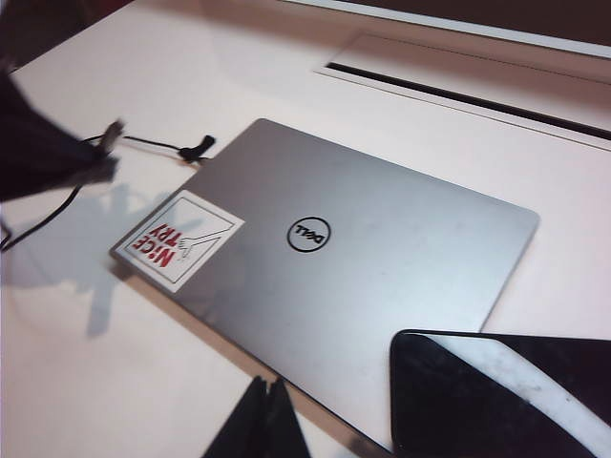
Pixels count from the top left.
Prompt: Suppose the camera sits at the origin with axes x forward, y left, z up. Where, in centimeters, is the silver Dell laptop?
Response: (38.1, 0.2, -1.8)

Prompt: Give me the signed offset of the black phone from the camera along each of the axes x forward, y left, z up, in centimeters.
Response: (27.6, -10.3, -10.6)

